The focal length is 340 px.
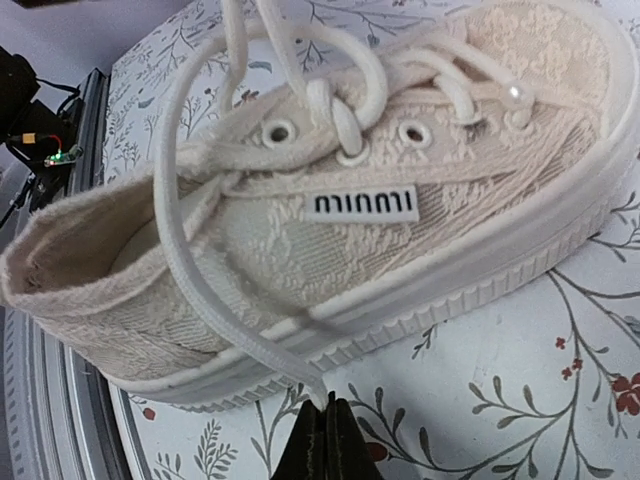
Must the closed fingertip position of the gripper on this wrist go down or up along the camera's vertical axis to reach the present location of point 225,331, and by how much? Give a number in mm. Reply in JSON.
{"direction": "up", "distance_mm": 33}

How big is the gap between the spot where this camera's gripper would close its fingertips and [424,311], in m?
0.042

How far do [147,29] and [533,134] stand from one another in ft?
1.963

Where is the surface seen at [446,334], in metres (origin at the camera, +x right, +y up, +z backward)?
(0.042, -0.032, -0.106)

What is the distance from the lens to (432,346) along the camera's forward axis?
0.106 m

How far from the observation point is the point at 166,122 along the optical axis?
69 millimetres

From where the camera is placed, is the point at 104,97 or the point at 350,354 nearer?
the point at 350,354

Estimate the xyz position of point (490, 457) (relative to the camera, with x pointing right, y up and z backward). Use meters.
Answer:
(0.053, -0.069, -0.083)

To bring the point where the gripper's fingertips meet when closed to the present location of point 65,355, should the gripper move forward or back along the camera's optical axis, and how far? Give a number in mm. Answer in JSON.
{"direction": "forward", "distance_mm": 76}

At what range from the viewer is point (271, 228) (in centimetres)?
7.6

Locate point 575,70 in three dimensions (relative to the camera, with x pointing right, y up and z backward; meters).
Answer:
(0.083, 0.055, -0.080)

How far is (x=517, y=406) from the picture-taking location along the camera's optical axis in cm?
8.7

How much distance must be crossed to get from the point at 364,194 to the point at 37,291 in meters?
0.096

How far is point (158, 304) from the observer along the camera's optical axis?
0.077 meters

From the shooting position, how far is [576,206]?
0.077 m

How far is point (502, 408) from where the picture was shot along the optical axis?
0.089 metres

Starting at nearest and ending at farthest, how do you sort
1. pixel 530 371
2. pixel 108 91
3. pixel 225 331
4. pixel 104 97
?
pixel 225 331 < pixel 530 371 < pixel 108 91 < pixel 104 97

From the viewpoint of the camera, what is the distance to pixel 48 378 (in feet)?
0.551

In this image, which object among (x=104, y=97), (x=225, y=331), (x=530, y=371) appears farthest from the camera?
(x=104, y=97)

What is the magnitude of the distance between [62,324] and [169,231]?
0.173ft

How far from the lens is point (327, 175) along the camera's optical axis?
0.077m

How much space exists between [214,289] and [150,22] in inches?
22.67

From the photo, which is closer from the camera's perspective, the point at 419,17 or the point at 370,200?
the point at 370,200

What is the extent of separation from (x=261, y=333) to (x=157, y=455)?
10.4 centimetres

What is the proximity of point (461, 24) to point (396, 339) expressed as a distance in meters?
0.117

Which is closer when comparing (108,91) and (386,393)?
(386,393)

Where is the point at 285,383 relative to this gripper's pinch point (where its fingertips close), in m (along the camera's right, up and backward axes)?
(-0.014, 0.002, -0.017)
